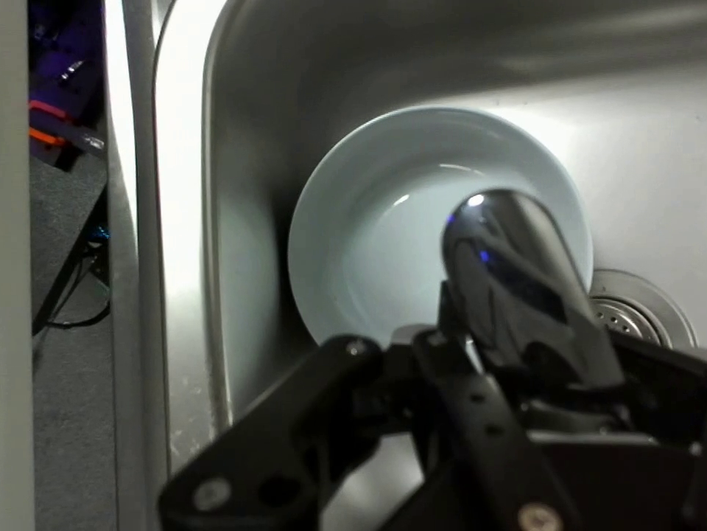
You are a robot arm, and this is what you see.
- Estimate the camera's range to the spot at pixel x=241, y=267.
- roughly 28.7 centimetres
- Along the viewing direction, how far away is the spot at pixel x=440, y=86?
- roughly 39.3 centimetres
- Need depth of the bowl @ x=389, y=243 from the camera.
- roughly 39.6 centimetres
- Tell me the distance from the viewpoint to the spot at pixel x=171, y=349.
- roughly 26.2 centimetres
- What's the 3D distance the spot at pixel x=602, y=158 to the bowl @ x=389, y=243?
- roughly 16.3 centimetres
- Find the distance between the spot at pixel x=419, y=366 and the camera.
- roughly 11.5 centimetres
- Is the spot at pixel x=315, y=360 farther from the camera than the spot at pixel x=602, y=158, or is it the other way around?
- the spot at pixel x=602, y=158
